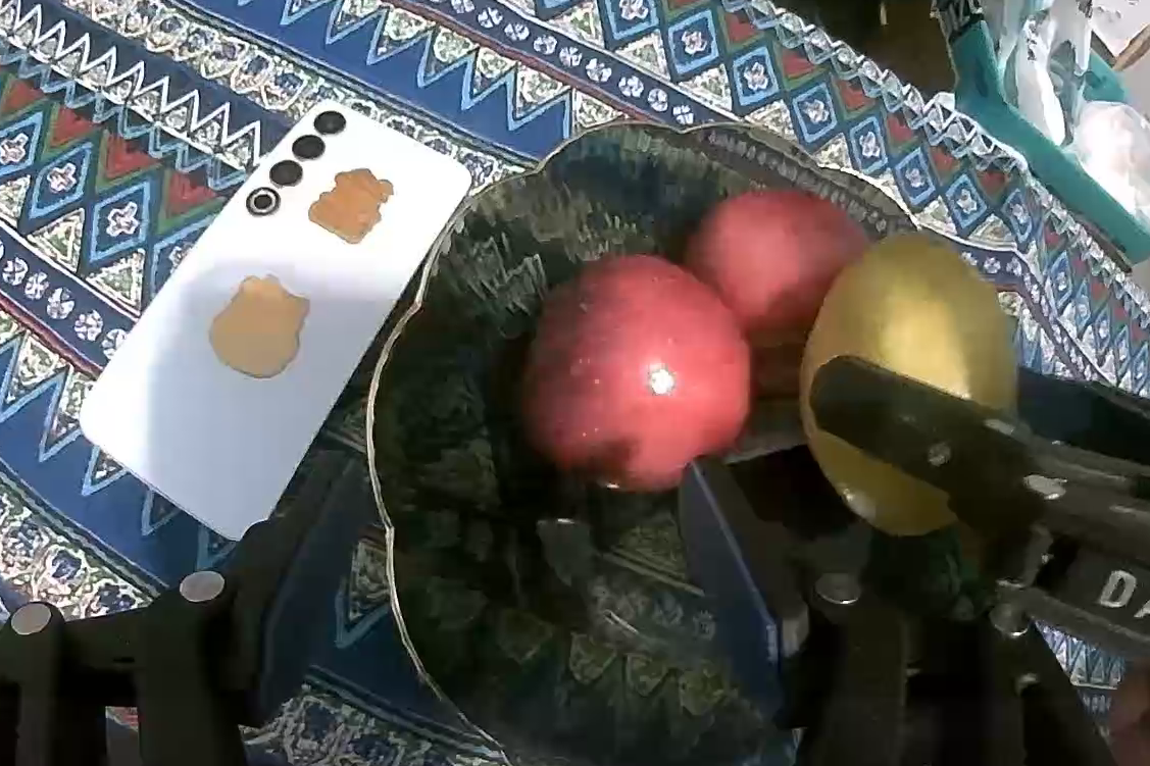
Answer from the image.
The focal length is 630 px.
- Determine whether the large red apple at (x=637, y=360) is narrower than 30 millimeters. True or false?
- false
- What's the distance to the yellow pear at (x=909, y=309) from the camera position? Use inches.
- I'd estimate 5.0 inches.
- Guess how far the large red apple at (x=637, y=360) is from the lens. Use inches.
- Estimated at 5.9 inches.
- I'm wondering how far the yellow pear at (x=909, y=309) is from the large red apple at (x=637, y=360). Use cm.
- Close to 6.8 centimeters.
